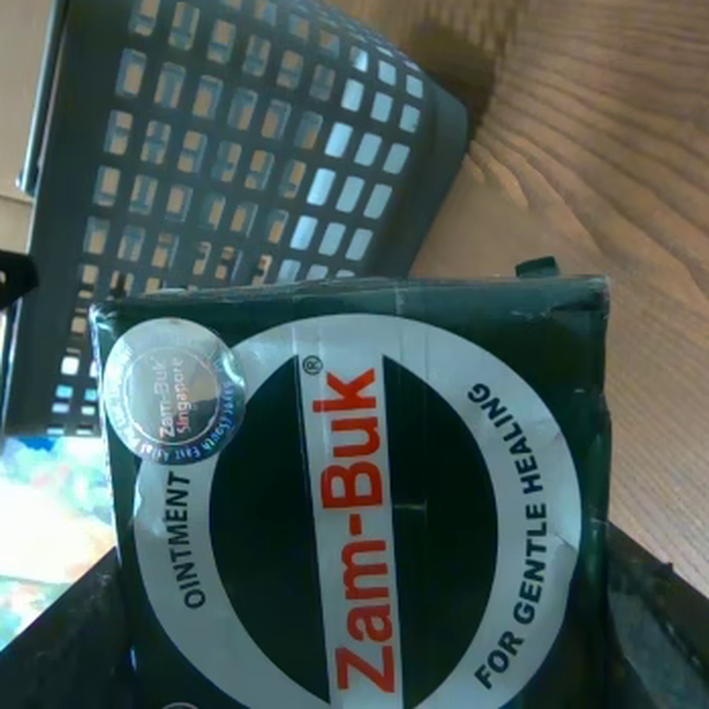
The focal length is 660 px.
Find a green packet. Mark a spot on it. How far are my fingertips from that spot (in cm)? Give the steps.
Where the fingertips would meet: pixel (336, 582), depth ≈ 9.5 cm
Green packet: pixel (358, 421), depth ≈ 7.6 cm
Forward = object depth - fingertip depth = 7.6 - 9.5 = -1.9 cm
Right of the fingertips ≈ 0.3 cm
Down from the fingertips ≈ -2.5 cm
Straight-line distance = √(forward² + right² + down²) = √((-1.9)² + 0.3² + (-2.5)²) = 3.2 cm
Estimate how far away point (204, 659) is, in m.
0.08
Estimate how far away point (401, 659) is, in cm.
7.9
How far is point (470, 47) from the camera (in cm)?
50.4
